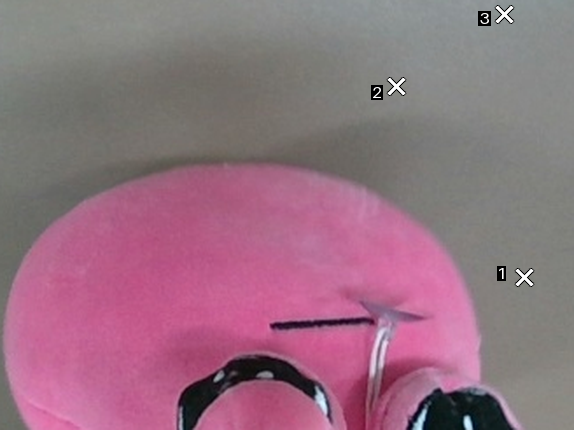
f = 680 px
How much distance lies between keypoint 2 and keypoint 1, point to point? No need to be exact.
5 in
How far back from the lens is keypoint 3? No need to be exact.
13 in
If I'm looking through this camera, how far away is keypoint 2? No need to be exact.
14 in
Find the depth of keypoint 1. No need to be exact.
15 in
